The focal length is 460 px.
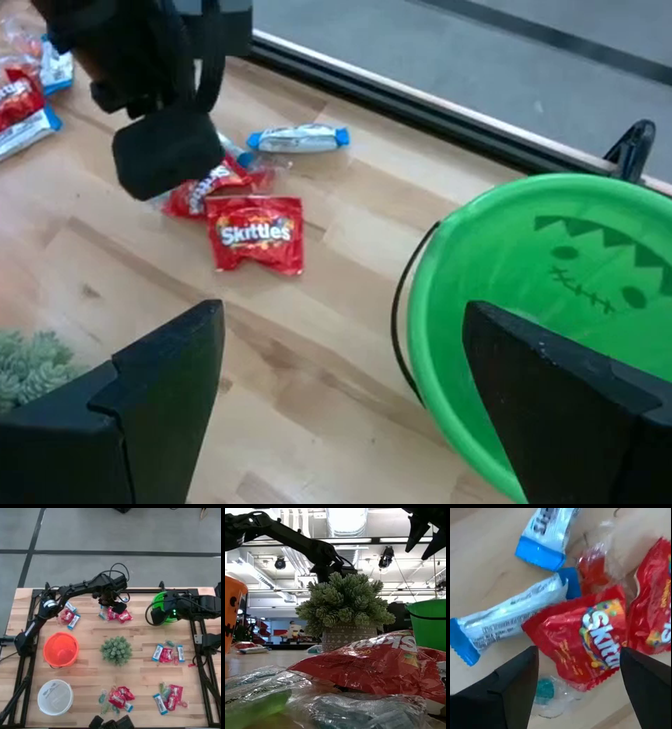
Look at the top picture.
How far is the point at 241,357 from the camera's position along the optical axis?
1.169 ft

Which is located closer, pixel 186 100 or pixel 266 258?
pixel 186 100

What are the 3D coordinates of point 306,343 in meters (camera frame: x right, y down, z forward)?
(-0.023, 0.071, 0.357)

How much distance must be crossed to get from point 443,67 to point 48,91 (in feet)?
4.28

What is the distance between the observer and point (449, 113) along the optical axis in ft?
1.36

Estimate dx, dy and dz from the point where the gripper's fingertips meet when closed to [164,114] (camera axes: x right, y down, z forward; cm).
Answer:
(-10.9, -10.1, 16.1)

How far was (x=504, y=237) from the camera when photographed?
0.918ft

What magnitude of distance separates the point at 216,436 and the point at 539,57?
1578mm

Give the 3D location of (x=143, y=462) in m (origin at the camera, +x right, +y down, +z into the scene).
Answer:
(-0.028, 0.031, 0.066)

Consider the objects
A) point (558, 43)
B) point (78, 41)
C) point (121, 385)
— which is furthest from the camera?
point (558, 43)

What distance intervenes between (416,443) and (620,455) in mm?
285

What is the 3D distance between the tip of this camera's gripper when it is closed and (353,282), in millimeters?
264

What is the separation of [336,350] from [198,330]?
0.27 meters

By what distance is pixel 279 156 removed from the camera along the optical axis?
16.56 inches

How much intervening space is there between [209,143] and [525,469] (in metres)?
0.23

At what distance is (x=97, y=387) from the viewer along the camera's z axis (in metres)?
0.07

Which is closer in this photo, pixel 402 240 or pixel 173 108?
pixel 173 108

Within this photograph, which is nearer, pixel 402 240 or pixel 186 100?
pixel 186 100

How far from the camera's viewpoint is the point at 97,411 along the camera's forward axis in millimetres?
59

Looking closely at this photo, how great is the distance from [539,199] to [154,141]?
0.22m

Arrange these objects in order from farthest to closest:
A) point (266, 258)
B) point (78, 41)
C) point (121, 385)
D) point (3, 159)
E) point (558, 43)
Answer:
point (558, 43) → point (3, 159) → point (266, 258) → point (78, 41) → point (121, 385)

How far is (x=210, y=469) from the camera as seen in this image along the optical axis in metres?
0.33

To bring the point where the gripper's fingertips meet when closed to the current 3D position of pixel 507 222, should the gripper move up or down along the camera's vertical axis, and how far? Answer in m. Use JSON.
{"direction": "up", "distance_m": 0.035}

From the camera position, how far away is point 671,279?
0.26m

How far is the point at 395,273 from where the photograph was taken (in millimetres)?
374

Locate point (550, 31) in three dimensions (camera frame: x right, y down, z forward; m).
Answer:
(0.713, -0.733, 1.538)

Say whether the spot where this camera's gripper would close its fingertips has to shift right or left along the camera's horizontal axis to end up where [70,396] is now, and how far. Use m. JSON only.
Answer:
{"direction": "left", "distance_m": 0.042}
